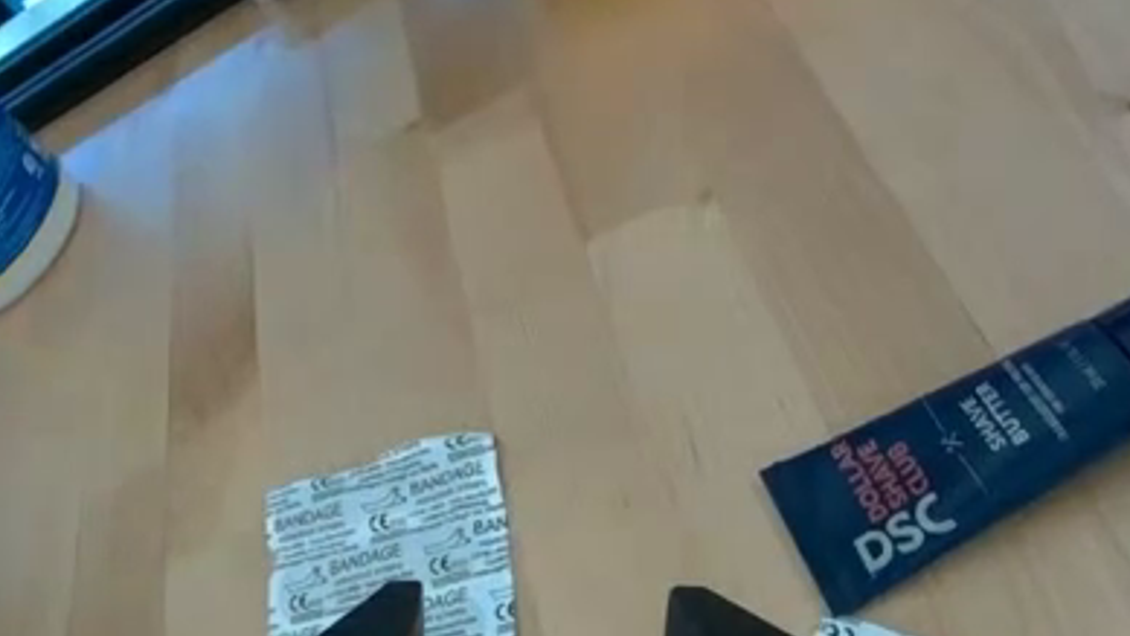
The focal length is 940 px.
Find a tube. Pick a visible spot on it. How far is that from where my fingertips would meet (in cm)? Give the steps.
Where the fingertips would meet: at (542, 623), depth ~ 11.0 cm
Tube: at (890, 495), depth ~ 23.4 cm
Forward = object depth - fingertip depth = 23.4 - 11.0 = 12.4 cm
Right of the fingertips ~ 9.9 cm
Down from the fingertips ~ -1.0 cm
Total distance = sqrt(forward**2 + right**2 + down**2) = sqrt(12.4**2 + 9.9**2 + (-1.0)**2) = 15.9 cm
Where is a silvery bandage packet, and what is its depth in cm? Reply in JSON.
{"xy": [373, 524], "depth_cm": 31.9}
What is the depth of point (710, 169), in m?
0.32
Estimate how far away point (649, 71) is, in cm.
36.1
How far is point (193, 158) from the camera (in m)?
0.49
